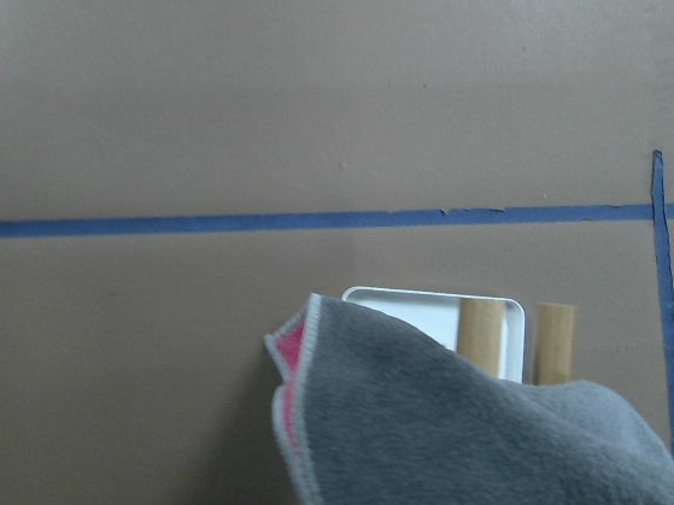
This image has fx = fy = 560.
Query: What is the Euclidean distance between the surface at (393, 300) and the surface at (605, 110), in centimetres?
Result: Approx. 18.0 centimetres.
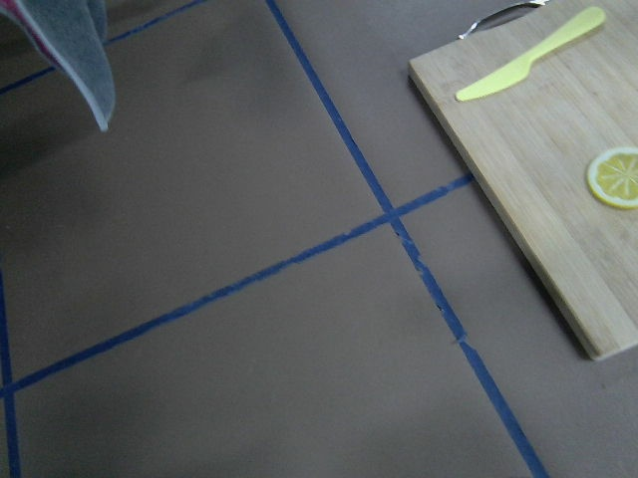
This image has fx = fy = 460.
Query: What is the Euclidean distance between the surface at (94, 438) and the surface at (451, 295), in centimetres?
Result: Approx. 33.0 centimetres.
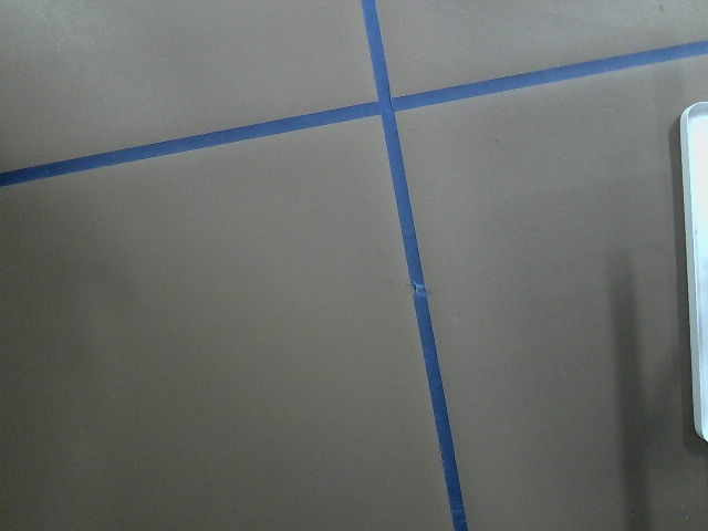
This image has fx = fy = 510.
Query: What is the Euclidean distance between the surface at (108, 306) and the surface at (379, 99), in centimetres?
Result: Approx. 25.1 centimetres.
